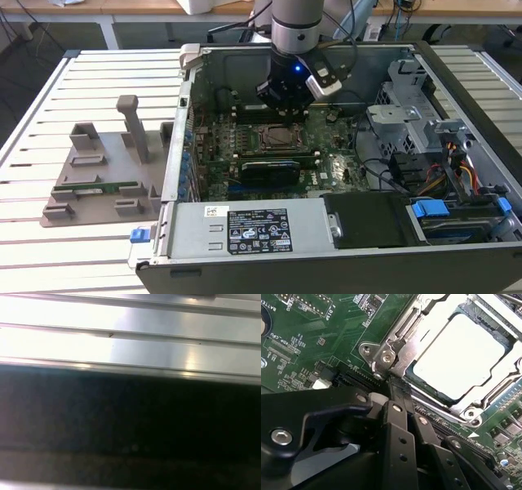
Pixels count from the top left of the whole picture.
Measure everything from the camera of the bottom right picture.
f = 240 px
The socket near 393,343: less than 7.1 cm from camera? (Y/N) N.
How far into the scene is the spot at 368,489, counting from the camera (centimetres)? Approx. 7.3 cm.
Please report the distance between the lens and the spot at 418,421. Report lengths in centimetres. Approx. 12.7 cm.
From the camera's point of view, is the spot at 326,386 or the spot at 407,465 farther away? The spot at 326,386.
